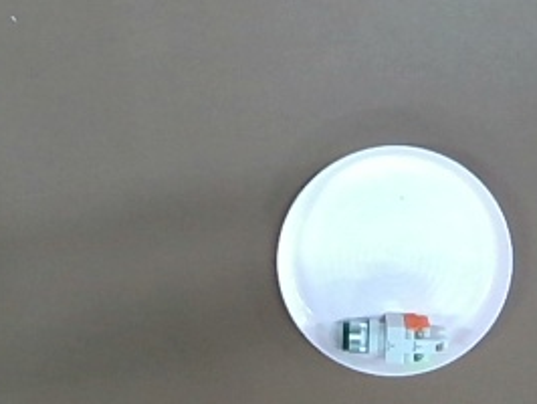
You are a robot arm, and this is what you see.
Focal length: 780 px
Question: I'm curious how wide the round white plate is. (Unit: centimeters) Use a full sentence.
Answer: The width of the round white plate is 19 centimetres.

